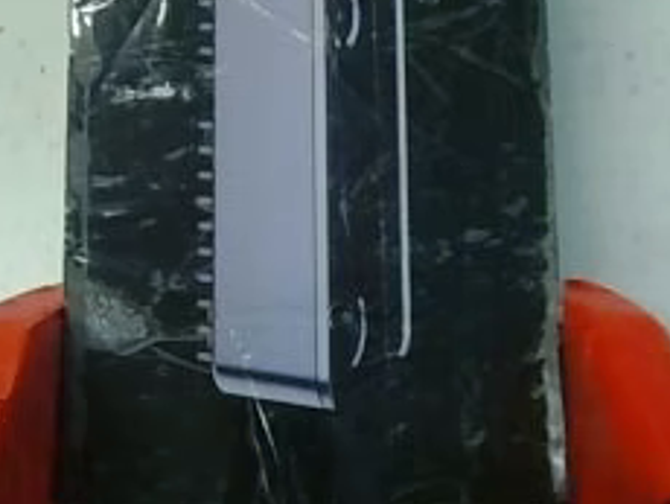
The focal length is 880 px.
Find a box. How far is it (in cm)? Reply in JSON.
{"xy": [313, 278], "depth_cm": 10.4}
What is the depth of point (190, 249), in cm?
10.5
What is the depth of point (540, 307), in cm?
10.3
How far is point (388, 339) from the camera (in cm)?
10.3
